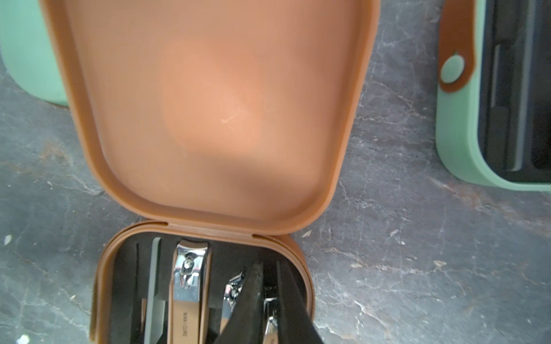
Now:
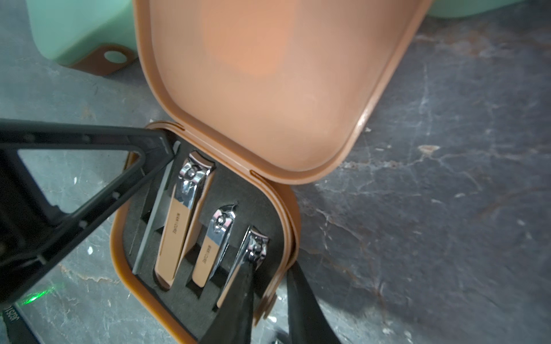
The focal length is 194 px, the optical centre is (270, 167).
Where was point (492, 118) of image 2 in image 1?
[476, 249]
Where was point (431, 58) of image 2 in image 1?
[449, 202]
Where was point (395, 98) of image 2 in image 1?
[424, 224]
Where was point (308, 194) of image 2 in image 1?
[349, 288]
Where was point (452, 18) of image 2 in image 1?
[464, 179]
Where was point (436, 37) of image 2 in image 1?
[454, 189]
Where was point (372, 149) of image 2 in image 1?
[404, 258]
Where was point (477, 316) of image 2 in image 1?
out of view
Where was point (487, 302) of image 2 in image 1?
out of view
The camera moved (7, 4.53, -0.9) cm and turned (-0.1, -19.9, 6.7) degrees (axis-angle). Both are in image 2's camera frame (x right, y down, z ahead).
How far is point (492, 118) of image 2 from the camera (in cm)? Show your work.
Match in image 1: (476, 249)
Lens distortion: small
Without the rotation = (476, 249) rotated by (0.1, 19.9, -6.7) degrees = (738, 261)
Parallax in x = 738 - 492 = 246 px
Pixels from centre = 738 - 270 = 468 px
Depth = (focal length · move right - pixels from centre · move ahead) / parallax = (194 · 7 - 468 · (-0.9)) / 246 = (1358 - (-421.2)) / 246 = 1779.2 / 246 = 7.2 cm
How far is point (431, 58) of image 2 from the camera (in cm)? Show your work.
Match in image 1: (449, 202)
Lens distortion: small, but non-square pixels can throw off triangulation
Depth by eye ≈ 7.7 cm
